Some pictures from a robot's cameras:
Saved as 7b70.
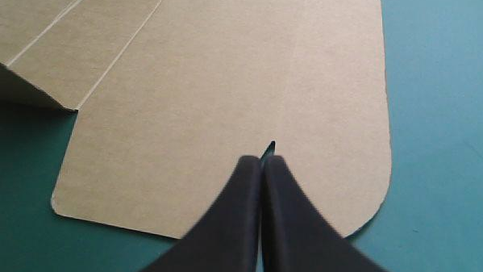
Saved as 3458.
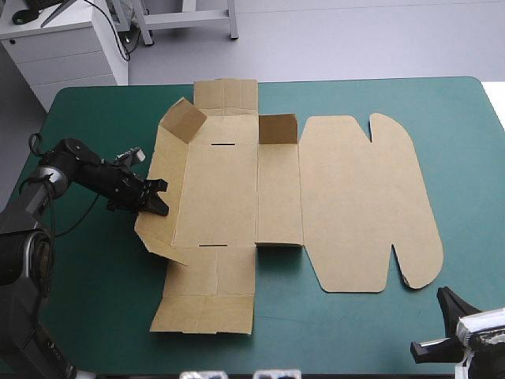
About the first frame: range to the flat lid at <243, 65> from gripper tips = 30.3 cm
